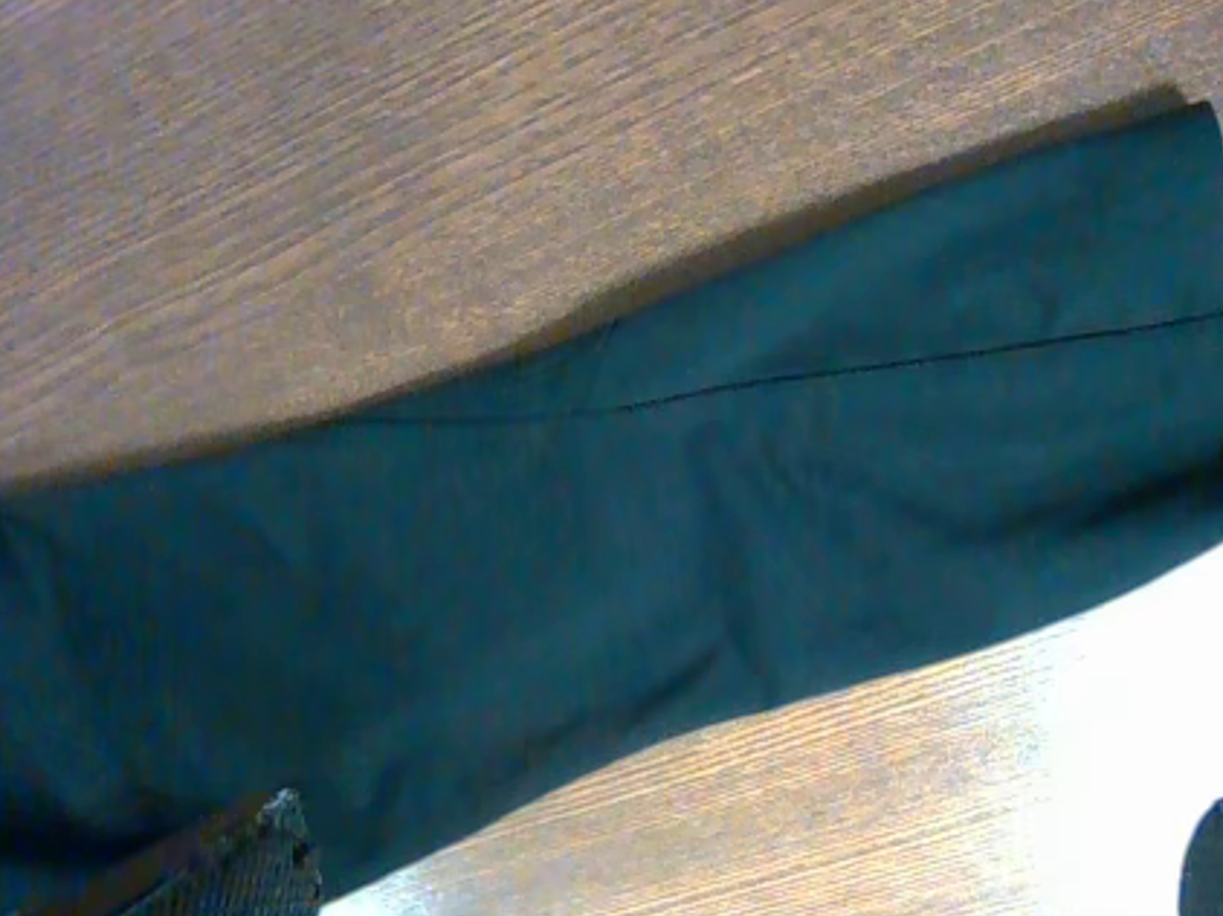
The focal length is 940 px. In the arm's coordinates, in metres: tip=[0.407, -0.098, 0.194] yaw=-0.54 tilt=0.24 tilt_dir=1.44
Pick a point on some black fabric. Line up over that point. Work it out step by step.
Black fabric: at (856, 462)
Spot straight below the gripper: (816, 477)
Offset right in the image ≈ 0.013 m
Offset up in the image ≈ 0.005 m
Image right, in the arm's axes = (cos(yaw), sin(yaw)) = (cos(-0.54), sin(-0.54)) = (0.858, -0.514)
Image up, in the arm's axes = (-sin(yaw), cos(yaw)) = (0.514, 0.858)
Move = offset right * image right + offset up * image up = 0.013 * (0.858, -0.514) + 0.005 * (0.514, 0.858) = (0.014, -0.002) m
Target = tip + move = (0.407, -0.098) + (0.014, -0.002) = (0.421, -0.100) m
Distance to move = sqrt(0.014^2 + (-0.002)^2) = 0.014 m
Lined up already (within 0.02 m)? 0.014 < 0.02, so yes
